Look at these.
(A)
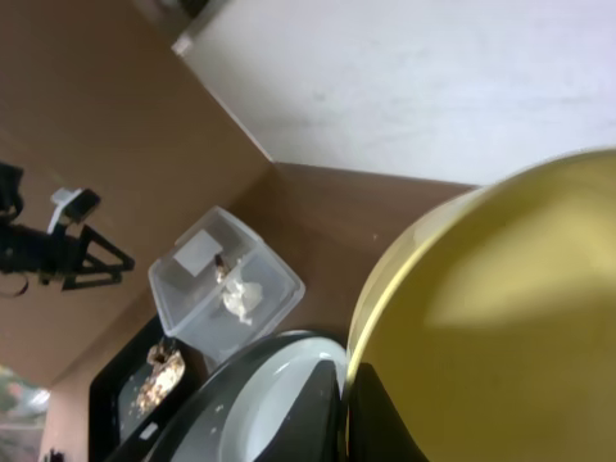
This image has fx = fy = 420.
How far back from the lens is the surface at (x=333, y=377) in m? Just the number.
0.082
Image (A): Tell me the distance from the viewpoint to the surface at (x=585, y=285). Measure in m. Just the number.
0.126
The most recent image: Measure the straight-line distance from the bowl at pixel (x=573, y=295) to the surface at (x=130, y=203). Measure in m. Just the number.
1.056
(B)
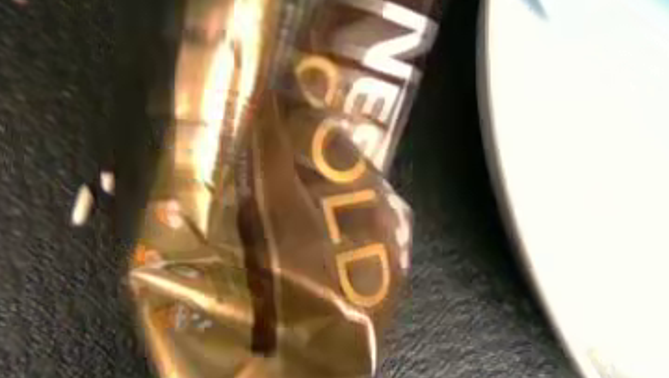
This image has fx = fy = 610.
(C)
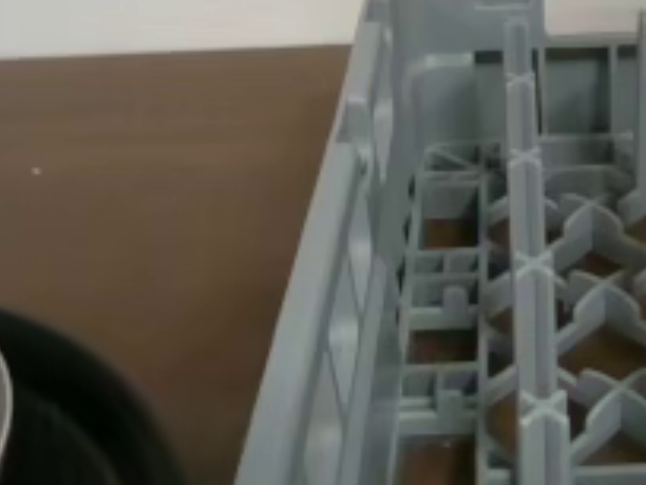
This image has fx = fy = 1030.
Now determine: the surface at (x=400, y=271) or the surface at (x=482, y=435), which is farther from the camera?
surface at (x=400, y=271)
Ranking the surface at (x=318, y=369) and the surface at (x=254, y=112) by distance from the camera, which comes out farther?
surface at (x=254, y=112)
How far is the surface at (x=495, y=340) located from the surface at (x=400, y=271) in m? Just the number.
0.053
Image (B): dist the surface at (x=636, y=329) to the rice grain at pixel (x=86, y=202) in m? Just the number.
0.105
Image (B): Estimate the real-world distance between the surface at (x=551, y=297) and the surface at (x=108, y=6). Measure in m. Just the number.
0.092
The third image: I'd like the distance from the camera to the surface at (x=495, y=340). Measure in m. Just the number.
0.357
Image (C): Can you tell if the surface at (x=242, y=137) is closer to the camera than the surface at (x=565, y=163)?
no
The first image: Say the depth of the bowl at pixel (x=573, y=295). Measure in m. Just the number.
0.127
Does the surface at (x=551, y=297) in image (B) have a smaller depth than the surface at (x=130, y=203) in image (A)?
yes
